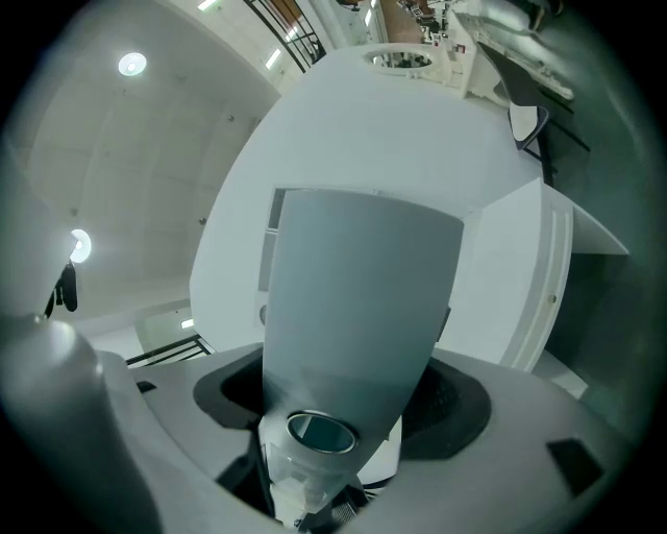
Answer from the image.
Could you tell me how far apart point (324, 121) and point (453, 158) really are? Measure in centimeters. Approx. 93.1 centimetres
Which of point (381, 162) and point (270, 153) is the camera farther from? Point (270, 153)
From this vantage point, how far off is point (220, 321)? Measure in centimeters. Approx. 154.4 centimetres
camera to point (247, 153) distance pls
Measure in centimeters. Approx. 129.7 centimetres
Is the distance from the camera to point (453, 158) greater than the distance to point (324, 121)? (yes/no) No
Can you tell how far point (453, 185) is from the camera? Measure in centimeters. Approx. 63.9 centimetres
Give an estimate of the distance between point (381, 162) and point (453, 185). Measure in centimeters. Approx. 41.4 centimetres
